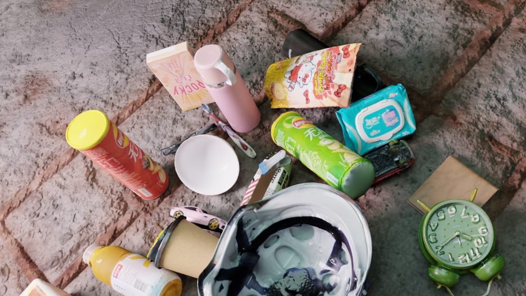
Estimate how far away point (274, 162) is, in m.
0.810
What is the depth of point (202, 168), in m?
0.859
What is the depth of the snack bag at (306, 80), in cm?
89.0
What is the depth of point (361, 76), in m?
0.906
